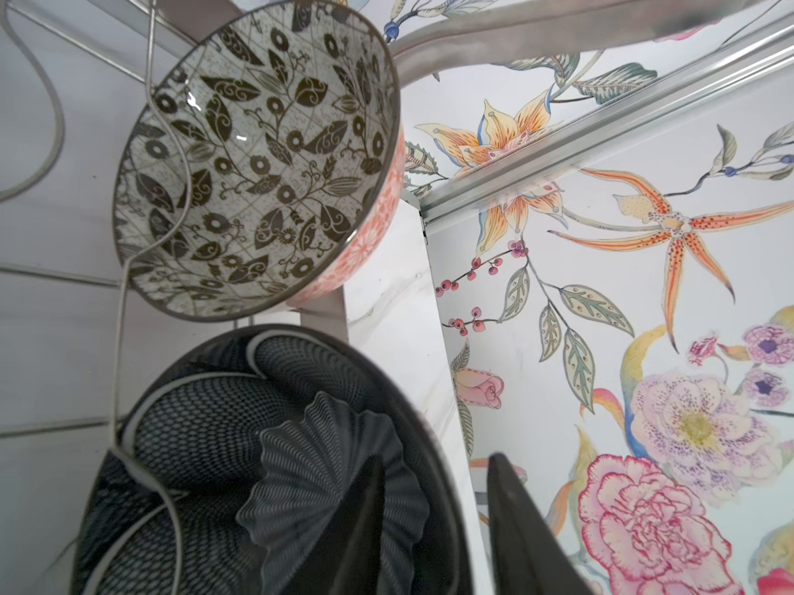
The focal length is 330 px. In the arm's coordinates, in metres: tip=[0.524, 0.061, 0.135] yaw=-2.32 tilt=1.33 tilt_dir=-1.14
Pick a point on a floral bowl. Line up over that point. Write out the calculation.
Floral bowl: at (279, 102)
Spot straight below the gripper: (269, 491)
Error right in the image ≈ -0.062 m (as if seen from straight overhead; perspective puts the point's pixel right of the landing spot)
Error up in the image ≈ 0.142 m
Image right, in the arm's axes = (cos(yaw), sin(yaw)) = (cos(-2.32), sin(-2.32)) = (-0.681, -0.732)
Image up, in the arm's axes = (-sin(yaw), cos(yaw)) = (0.732, -0.681)
Move = error right × image right + error up × image up = -0.062 × (-0.681, -0.732) + 0.142 × (0.732, -0.681) = (0.146, -0.051) m
Target = tip + move = (0.524, 0.061) + (0.146, -0.051) = (0.670, 0.010) m
Distance to move = √(0.146² + (-0.051)²) = 0.155 m
Lined up already (within 0.02 m)? 0.155 ≥ 0.02, so no
